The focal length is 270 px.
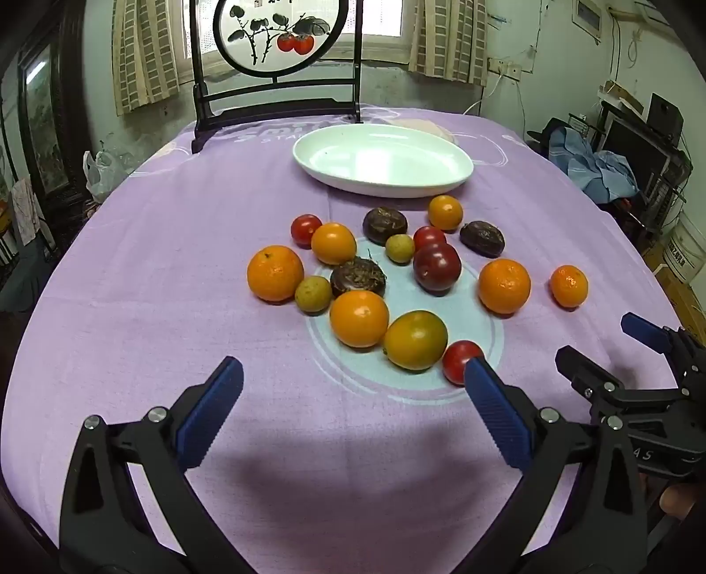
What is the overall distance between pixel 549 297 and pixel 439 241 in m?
0.125

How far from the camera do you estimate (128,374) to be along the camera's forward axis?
147mm

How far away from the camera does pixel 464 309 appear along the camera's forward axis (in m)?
0.205

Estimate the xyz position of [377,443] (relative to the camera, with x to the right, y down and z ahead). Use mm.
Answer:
(14, 94, 135)

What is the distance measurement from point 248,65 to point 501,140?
1.900 feet

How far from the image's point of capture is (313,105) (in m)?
0.486

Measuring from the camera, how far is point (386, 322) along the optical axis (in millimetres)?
167

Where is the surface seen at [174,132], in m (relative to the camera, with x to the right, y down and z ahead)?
(-0.841, -0.697, 0.938)

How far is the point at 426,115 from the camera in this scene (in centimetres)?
55.6

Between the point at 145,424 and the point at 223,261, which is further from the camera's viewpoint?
the point at 223,261

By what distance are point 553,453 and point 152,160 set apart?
640mm

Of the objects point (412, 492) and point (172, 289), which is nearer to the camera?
point (412, 492)

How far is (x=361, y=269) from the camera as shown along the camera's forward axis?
0.670 ft

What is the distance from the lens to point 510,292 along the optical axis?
181mm

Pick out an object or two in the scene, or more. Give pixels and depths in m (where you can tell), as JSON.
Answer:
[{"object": "white oval dish", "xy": [459, 170]}, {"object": "round painted panel", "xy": [276, 35]}, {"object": "purple tablecloth", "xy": [154, 274], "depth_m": 0.216}, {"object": "dark red plum", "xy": [436, 267], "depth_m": 0.199}]

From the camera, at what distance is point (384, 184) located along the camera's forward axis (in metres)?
0.262

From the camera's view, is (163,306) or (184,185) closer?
(163,306)
